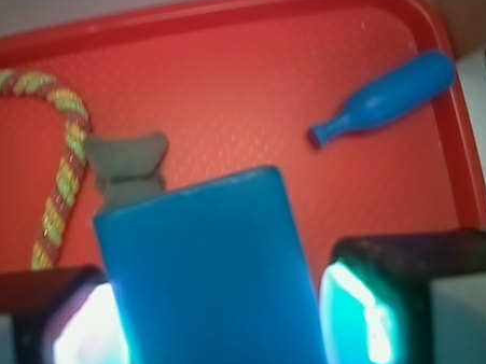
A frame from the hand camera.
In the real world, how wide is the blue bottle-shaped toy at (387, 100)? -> Around 33 mm
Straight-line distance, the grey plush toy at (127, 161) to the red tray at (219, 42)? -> Around 119 mm
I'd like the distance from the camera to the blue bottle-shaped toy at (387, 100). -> Around 250 mm
